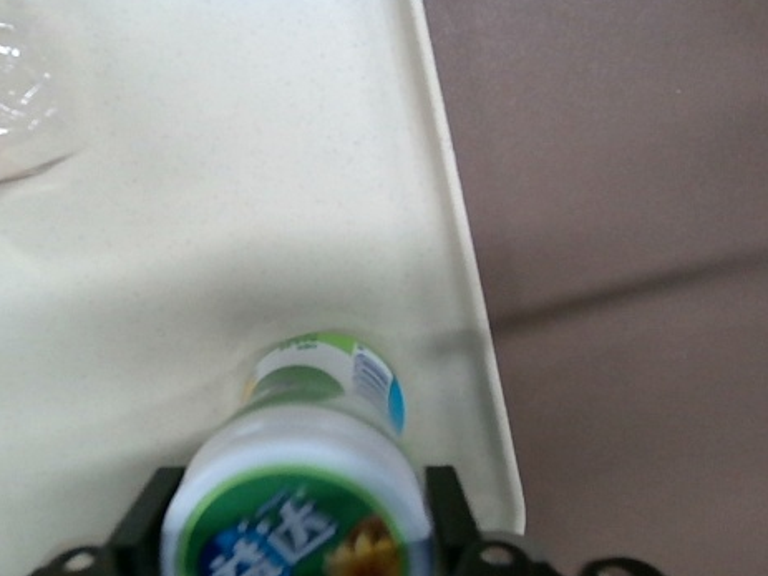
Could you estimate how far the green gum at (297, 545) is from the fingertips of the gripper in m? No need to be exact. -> 0.03
